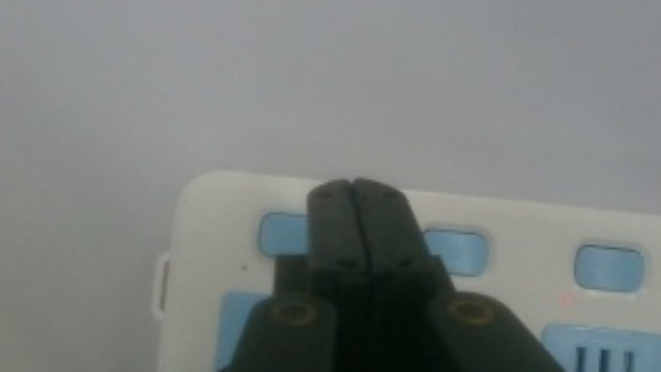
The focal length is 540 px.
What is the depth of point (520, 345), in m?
0.07
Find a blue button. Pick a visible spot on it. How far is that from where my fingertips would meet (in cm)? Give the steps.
Where the fingertips would meet: at (346, 218), depth: about 11.2 cm
Blue button: at (460, 245), depth: about 14.3 cm
Ahead = object depth - fingertip depth = 14.3 - 11.2 = 3.1 cm
Right of the fingertips: about 3.3 cm
Down from the fingertips: about 0.9 cm
Straight-line distance = sqrt(ahead^2 + right^2 + down^2) = sqrt(3.1^2 + 3.3^2 + 0.9^2) = 4.6 cm
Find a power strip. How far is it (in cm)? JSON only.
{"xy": [652, 295], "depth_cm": 14.3}
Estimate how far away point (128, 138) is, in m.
0.17
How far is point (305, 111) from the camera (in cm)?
17.6
